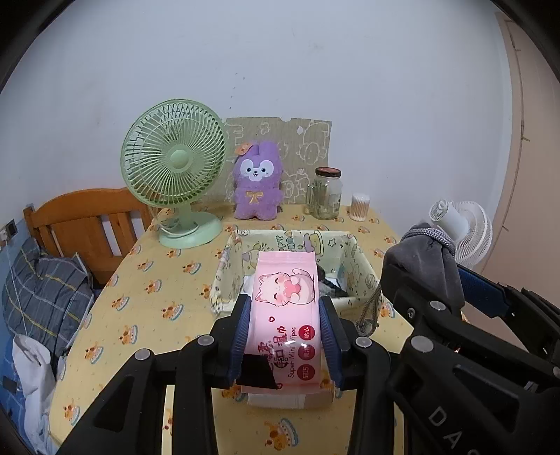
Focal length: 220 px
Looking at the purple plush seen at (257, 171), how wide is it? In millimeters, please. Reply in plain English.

The breadth of the purple plush seen at (257, 171) is about 125 millimeters.

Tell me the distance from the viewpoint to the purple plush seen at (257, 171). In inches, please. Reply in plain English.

Looking through the camera, the purple plush seen at (257, 171) is about 21.6 inches away.

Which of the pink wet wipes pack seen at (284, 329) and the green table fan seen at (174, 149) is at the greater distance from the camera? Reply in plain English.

Given the pink wet wipes pack seen at (284, 329) and the green table fan seen at (174, 149), the farther one from the lens is the green table fan.

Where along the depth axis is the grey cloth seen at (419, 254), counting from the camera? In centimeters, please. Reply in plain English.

Seen from the camera, the grey cloth seen at (419, 254) lies at a depth of 10.1 centimeters.

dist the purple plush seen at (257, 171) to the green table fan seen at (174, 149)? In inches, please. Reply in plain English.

The actual distance between the purple plush seen at (257, 171) and the green table fan seen at (174, 149) is close to 10.4 inches.

